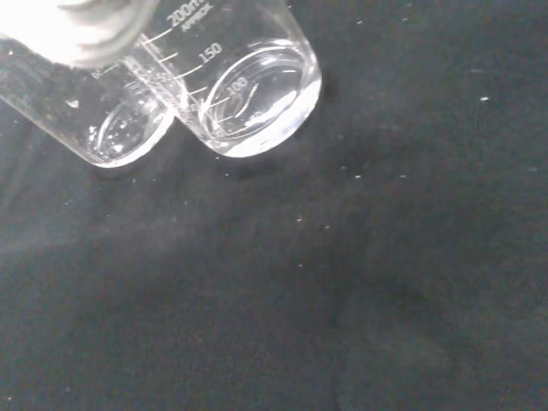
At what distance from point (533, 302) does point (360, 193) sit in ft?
0.218

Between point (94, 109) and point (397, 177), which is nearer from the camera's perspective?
point (397, 177)

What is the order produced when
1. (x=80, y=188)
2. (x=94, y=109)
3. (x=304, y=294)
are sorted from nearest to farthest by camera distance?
(x=304, y=294)
(x=94, y=109)
(x=80, y=188)

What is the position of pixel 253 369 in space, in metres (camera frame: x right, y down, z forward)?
(-0.008, 0.053, 0.171)

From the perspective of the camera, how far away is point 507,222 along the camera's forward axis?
0.155 metres

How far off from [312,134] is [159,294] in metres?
0.089

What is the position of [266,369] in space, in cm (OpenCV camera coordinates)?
(-0.3, 5.2, 16.8)

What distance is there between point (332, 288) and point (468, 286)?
0.042m

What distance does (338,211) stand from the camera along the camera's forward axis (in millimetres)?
187

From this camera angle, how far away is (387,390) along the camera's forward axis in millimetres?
147

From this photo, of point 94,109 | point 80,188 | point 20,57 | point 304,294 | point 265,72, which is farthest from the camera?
point 80,188

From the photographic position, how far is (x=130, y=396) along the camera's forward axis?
0.189 m

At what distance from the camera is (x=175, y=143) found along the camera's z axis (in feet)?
0.839

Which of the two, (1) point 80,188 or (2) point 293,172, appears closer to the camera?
(2) point 293,172

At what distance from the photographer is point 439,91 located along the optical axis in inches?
7.58

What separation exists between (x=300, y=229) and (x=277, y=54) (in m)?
0.067

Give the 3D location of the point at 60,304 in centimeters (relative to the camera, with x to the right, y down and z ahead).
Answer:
(-9.6, 4.4, 23.5)

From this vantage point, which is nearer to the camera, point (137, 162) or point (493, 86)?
point (493, 86)

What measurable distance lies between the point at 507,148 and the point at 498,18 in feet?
0.198

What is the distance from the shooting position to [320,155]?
20.5cm

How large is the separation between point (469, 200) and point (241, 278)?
0.273 ft

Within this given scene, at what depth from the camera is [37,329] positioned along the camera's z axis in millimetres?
233

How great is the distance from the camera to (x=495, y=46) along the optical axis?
0.191m
